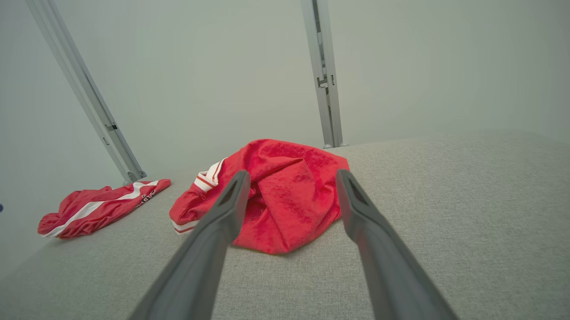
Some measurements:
- How far away does pixel (358, 128) sit from the point where this was shot, in inches? Answer in JSON.
- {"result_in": 32.9}
- What depth would a depth sensor at the camera report for pixel (52, 152), in inches? Answer in JSON.
- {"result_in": 29.4}
- Camera distance of pixel (99, 124), in inches? Answer in JSON.
- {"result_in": 37.7}
- Which has the lower depth value, pixel (95, 68) or pixel (279, 285)? Answer in JSON.
- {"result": "pixel (279, 285)"}
